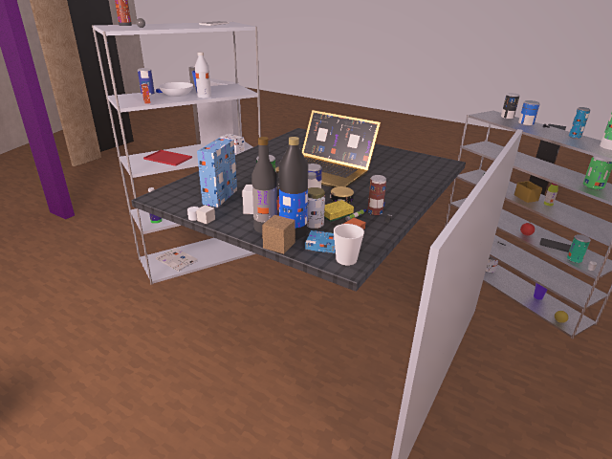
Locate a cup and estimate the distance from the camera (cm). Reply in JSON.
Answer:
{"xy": [347, 246], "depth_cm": 122.1}

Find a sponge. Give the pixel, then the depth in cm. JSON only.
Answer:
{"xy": [338, 210], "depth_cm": 149.2}

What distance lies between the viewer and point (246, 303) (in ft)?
7.667

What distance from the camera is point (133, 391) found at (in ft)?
5.997

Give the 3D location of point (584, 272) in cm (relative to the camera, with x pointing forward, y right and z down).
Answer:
(202.1, 127.6, 19.5)

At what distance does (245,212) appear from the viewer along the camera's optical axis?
5.000 ft

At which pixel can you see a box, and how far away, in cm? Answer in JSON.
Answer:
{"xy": [320, 242], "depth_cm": 131.8}

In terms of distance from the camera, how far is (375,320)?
7.341ft

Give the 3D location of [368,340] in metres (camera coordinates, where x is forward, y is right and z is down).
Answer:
(2.112, 0.300, 0.533)

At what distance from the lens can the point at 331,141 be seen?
1.951m

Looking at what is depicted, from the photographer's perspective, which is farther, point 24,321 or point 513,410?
point 24,321

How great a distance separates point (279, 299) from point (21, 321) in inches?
50.45

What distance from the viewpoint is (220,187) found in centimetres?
155.9

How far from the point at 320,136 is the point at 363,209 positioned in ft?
1.871

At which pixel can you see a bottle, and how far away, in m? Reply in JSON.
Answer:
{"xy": [294, 186], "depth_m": 1.298}

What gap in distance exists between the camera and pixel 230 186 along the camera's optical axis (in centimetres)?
163.7

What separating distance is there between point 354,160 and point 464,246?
28.41 inches

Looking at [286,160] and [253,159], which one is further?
[253,159]

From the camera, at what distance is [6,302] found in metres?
2.307

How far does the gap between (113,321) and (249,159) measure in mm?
1065

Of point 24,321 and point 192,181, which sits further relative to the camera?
point 24,321
